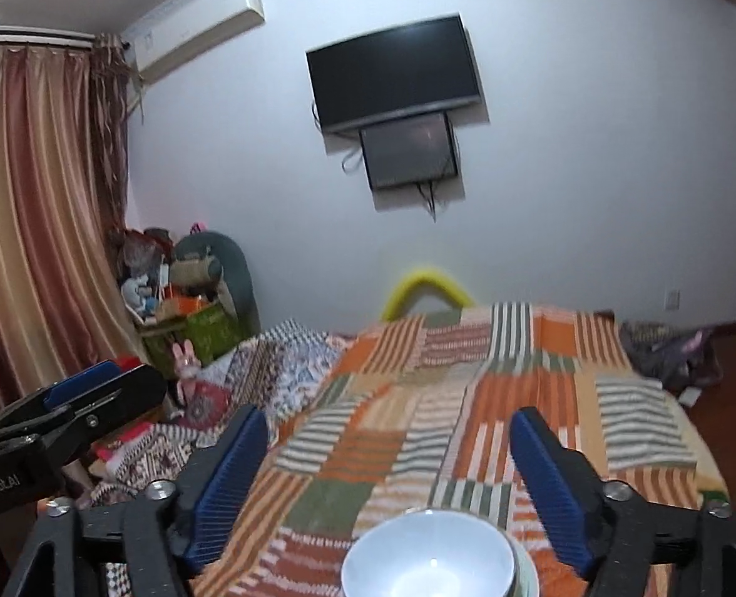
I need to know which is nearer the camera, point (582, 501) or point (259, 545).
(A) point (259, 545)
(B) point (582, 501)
B
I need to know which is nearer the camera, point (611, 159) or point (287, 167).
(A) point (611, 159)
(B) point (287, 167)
A
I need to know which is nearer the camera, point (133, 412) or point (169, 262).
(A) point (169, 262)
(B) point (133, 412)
B
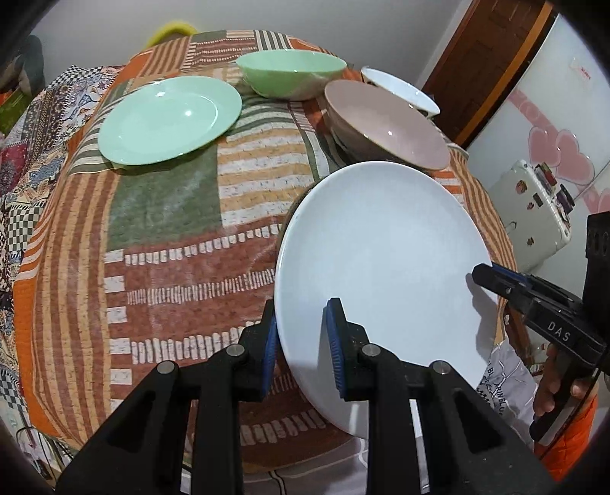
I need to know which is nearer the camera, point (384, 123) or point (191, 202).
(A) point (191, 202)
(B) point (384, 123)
A
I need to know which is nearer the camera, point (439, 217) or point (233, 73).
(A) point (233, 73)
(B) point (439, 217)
B
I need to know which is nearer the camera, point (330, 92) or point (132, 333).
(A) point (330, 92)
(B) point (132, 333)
B
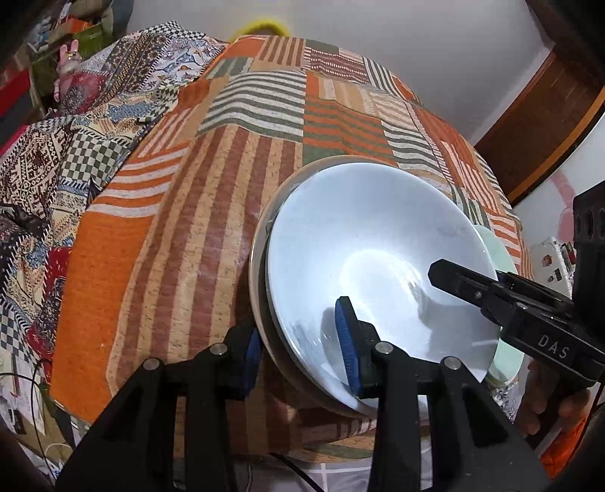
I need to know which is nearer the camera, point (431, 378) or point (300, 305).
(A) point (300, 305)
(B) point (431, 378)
B
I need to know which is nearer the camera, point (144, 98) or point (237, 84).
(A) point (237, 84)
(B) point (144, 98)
A
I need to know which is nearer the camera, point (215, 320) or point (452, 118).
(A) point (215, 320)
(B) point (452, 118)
A
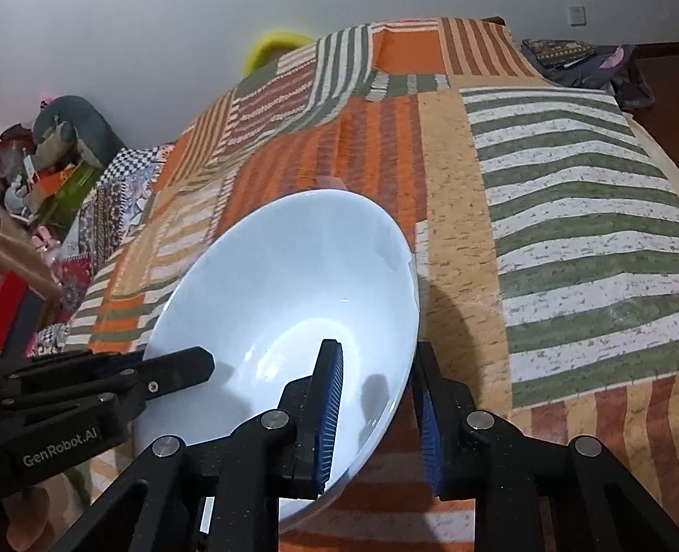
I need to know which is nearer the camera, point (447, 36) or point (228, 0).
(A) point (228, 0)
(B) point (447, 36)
B
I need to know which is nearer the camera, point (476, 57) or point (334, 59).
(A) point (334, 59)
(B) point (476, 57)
B
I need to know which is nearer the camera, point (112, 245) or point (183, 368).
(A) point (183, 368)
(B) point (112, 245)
A
